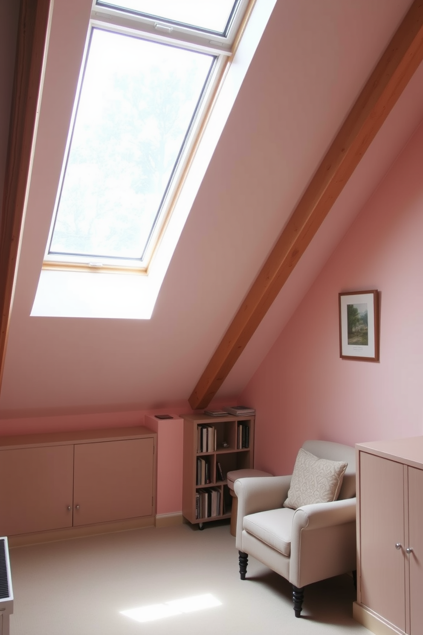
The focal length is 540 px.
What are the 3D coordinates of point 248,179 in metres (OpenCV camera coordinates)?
(0.22, -0.83, 3.21)

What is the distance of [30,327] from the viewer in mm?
3572

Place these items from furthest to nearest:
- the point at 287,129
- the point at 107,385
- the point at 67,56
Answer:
1. the point at 107,385
2. the point at 287,129
3. the point at 67,56

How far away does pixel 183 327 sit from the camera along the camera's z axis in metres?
4.11

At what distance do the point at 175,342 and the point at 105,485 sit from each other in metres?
1.32

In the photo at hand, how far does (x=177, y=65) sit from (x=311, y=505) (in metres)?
2.64

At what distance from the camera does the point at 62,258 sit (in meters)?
3.73

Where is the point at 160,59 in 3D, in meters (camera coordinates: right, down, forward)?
(-0.28, -1.43, 2.96)

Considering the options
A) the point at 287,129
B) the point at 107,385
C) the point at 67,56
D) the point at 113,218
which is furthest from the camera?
the point at 107,385

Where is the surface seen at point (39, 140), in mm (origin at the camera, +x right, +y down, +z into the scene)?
(-829, -853, 2580)

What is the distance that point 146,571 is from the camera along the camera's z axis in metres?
3.72

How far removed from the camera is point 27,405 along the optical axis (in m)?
4.22

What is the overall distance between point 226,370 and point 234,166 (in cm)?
197

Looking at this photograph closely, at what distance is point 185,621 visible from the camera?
3084mm

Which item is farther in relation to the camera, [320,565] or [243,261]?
[243,261]

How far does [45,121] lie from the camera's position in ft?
8.28

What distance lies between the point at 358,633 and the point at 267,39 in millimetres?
3151

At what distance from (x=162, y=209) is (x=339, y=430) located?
2.04 metres

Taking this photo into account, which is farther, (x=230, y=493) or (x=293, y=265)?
(x=230, y=493)

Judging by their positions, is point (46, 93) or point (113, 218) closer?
point (46, 93)

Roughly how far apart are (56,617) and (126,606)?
409 millimetres

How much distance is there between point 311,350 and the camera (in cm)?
424

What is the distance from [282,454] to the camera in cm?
453
